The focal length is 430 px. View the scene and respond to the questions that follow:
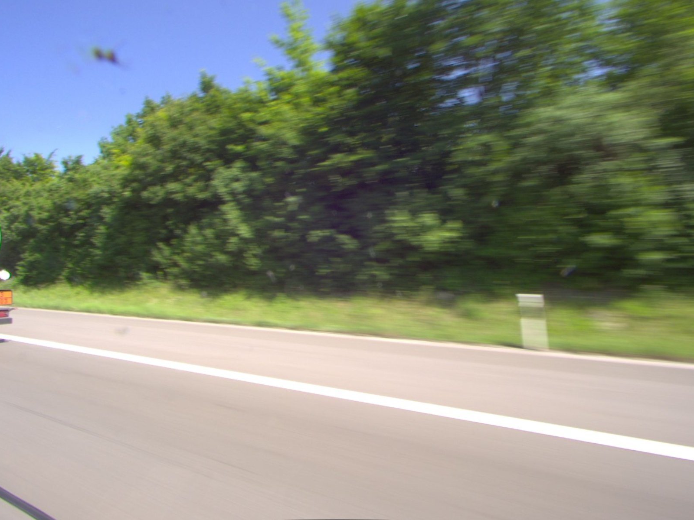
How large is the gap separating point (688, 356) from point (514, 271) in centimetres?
551

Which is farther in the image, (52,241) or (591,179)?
(52,241)

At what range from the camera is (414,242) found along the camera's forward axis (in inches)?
524

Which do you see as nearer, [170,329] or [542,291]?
[170,329]

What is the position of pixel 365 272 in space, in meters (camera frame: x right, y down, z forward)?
(0.62, 0.40, 14.45)

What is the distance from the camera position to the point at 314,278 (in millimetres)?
16041

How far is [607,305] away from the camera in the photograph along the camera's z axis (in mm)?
10908

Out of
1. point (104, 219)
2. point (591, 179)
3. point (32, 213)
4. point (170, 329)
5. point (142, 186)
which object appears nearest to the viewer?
point (170, 329)

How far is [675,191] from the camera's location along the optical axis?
34.7ft

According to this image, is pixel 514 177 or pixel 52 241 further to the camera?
pixel 52 241

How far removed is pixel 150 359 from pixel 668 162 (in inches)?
486

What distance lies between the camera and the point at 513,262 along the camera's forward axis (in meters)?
13.1

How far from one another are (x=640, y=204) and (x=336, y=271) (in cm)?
880

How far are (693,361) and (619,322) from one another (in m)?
3.19

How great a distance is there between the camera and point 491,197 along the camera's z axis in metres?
14.5

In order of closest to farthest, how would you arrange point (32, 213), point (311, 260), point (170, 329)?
point (170, 329)
point (311, 260)
point (32, 213)

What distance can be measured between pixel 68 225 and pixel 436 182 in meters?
21.4

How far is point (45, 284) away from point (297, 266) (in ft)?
64.7

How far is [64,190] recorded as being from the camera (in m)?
24.7

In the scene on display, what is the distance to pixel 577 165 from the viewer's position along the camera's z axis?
1279 cm

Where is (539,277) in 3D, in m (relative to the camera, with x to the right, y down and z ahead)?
(5.40, 0.48, 12.14)

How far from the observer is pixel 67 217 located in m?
26.2

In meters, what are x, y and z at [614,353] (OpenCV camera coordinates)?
(4.87, 1.64, 7.87)
